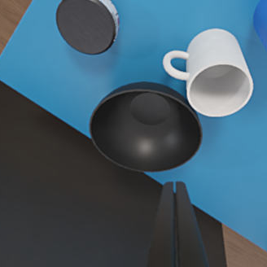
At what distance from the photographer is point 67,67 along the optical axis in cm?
45.7

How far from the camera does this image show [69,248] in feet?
2.073

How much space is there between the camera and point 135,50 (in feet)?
1.356

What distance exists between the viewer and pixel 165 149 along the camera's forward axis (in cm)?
50.8

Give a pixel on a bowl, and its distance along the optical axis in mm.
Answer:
(146, 127), 517 mm

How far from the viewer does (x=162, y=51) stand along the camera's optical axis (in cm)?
40.6

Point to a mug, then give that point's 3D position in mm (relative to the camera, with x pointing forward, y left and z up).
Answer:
(215, 80), at (411, -140, 89)

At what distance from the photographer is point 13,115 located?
72.2cm

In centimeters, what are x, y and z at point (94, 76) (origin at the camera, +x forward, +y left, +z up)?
(46.0, 6.8, 10.1)

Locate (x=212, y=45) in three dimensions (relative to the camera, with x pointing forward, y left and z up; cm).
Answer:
(33.1, -10.8, 12.0)

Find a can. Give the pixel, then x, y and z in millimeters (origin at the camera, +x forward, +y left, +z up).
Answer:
[87,21], at (359, 62, 155)

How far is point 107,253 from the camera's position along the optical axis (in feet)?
2.255

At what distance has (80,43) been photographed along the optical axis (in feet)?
1.257
